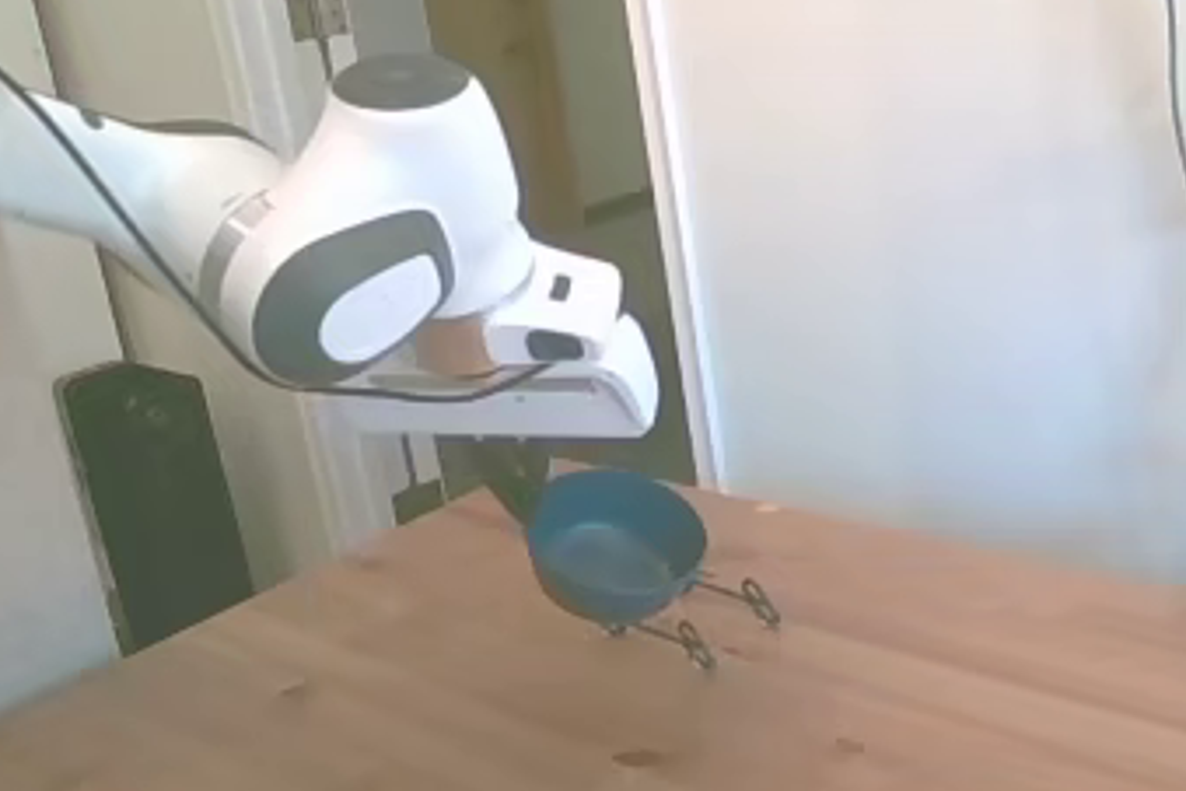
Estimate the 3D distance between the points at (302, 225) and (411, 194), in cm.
5.5
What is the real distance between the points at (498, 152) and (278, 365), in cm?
15.4
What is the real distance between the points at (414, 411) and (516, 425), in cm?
6.2
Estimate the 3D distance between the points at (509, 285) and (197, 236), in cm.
16.0
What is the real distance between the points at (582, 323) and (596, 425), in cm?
8.6
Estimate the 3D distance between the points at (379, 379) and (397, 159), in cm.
19.7
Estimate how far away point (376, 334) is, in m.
0.676
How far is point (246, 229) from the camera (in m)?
0.658
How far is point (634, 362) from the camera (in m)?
0.795
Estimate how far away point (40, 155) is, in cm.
63.9
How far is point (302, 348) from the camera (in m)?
0.652
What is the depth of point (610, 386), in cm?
79.9
